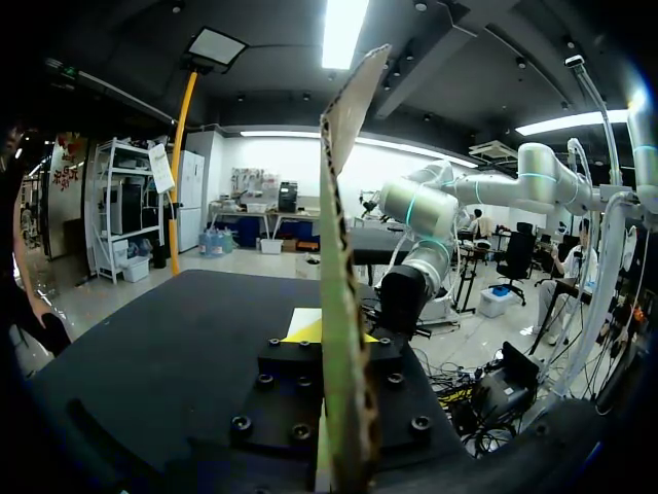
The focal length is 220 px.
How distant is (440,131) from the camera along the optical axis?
4.322 m

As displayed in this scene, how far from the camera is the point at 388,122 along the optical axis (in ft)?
14.071

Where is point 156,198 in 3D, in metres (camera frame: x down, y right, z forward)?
(-0.746, -3.009, 2.818)

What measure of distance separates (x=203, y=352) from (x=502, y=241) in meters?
6.610

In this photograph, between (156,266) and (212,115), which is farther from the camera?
(212,115)

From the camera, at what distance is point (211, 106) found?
3.917 m

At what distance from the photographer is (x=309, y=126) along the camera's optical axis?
4.237 meters

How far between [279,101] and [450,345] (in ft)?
17.318

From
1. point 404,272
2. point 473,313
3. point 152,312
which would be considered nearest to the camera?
point 404,272

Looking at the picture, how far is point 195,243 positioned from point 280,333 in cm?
444.8

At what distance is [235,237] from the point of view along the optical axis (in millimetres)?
4320

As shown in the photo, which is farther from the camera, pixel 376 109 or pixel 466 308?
pixel 376 109

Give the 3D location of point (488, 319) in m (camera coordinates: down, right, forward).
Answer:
(0.857, 1.728, 1.797)

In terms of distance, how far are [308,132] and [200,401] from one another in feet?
16.614

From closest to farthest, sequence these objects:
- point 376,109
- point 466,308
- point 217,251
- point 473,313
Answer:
point 473,313 → point 466,308 → point 217,251 → point 376,109

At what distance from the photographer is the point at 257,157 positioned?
15.297 ft

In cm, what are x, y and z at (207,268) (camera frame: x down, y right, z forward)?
(40.1, -184.1, 285.2)

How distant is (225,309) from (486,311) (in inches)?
100.58

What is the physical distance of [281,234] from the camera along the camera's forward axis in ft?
14.703

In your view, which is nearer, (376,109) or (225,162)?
(376,109)

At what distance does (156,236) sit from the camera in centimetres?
275.9

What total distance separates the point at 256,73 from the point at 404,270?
435.7 centimetres

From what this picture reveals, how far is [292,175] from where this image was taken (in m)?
4.738
